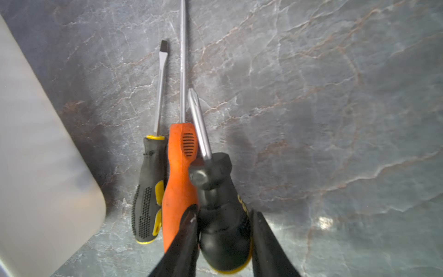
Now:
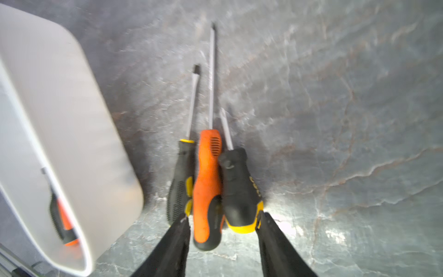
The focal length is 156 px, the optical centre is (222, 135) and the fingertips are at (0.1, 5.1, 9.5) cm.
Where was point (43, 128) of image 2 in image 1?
out of view
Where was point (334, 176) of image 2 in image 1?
[332, 179]
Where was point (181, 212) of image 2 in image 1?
[148, 225]
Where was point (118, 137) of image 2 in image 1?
[66, 132]
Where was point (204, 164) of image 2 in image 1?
[175, 167]
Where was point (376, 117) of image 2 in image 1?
[387, 106]
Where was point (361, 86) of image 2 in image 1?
[369, 66]
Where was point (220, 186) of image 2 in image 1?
[195, 195]
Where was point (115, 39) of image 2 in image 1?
[64, 7]
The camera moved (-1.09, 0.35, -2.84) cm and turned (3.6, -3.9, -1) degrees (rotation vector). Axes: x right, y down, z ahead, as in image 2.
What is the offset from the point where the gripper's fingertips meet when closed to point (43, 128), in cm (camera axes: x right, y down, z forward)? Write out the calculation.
In image 1: out of view, so can't triangulate
Depth ≈ 11.5 cm
Right of the camera = (x − centre x) × depth / focal length = (43 − 222) × 11.5 / 156 = -13.2 cm
Down from the camera = (y − centre y) × depth / focal length = (128 − 135) × 11.5 / 156 = -0.5 cm
From the fingertips = (right, down, depth) − fingertips = (-13.2, -0.5, 11.5) − (0.1, 5.1, 9.5) = (-13.3, -5.6, 2.0) cm
Between the fingers? no
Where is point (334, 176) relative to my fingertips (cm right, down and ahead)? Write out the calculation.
In image 1: (332, 179)
Lens distortion: small
Corrected for the turn = (332, 179) rotated by (-3.6, 3.9, 1) degrees = (350, 195)
Parallax in y = 195 − 176 = 19 px
Pixels from centre = 195 − 135 = 60 px
Depth = (focal length × move down − pixels from centre × move ahead) / parallax = (156 × 0.35 − 60 × (-2.84)) / 19 = (54.6 − (-170.4)) / 19 = 225 / 19 = 11.8 cm
Right of the camera = (x − centre x) × depth / focal length = (334 − 222) × 11.8 / 156 = 8.5 cm
Down from the camera = (y − centre y) × depth / focal length = (176 − 135) × 11.8 / 156 = 3.1 cm
From the fingertips = (right, down, depth) − fingertips = (8.5, 3.1, 11.8) − (0.1, 5.1, 9.5) = (8.4, -2.0, 2.3) cm
Between the fingers? no
